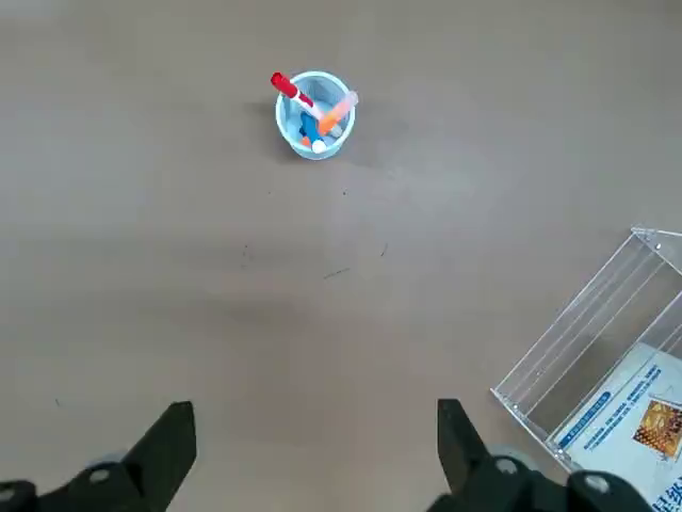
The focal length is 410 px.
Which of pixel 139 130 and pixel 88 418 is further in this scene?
pixel 88 418

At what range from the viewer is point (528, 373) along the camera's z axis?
0.609 m

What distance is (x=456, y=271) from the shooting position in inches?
23.36

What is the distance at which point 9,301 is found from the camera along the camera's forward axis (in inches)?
22.97

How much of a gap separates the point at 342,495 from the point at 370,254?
0.373m

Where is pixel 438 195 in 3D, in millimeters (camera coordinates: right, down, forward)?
(135, -87, 581)

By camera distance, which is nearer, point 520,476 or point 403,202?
point 520,476

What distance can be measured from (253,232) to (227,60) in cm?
23.4

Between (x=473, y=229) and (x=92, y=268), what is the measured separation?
545mm

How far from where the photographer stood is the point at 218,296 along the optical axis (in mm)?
589

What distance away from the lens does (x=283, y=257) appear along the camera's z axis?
0.585 m

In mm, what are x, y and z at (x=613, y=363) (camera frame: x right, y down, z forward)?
(402, 156, 607)

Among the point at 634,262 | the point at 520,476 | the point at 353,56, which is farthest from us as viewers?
the point at 634,262

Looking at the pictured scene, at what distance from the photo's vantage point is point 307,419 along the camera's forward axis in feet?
2.010

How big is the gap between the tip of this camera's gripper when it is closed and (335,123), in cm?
39.8

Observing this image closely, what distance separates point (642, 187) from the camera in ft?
1.919

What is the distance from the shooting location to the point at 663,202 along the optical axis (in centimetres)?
58.8

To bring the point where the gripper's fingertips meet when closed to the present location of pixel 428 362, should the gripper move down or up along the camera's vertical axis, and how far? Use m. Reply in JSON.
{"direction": "down", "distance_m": 0.099}

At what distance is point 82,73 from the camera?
553 mm

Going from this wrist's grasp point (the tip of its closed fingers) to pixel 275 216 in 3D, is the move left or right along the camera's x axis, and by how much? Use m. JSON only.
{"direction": "left", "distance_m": 0.085}

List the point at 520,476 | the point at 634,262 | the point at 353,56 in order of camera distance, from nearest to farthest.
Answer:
the point at 520,476
the point at 353,56
the point at 634,262

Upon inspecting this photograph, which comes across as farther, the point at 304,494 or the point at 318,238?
the point at 304,494

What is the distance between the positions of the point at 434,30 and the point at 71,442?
787 mm

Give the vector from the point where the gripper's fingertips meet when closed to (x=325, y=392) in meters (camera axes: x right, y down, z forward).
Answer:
(-0.016, 0.143, 0.453)

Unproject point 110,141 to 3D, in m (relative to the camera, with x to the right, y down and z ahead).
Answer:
(-0.319, -0.160, 0.563)

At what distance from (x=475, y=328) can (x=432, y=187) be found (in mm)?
215

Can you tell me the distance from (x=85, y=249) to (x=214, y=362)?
0.793 feet
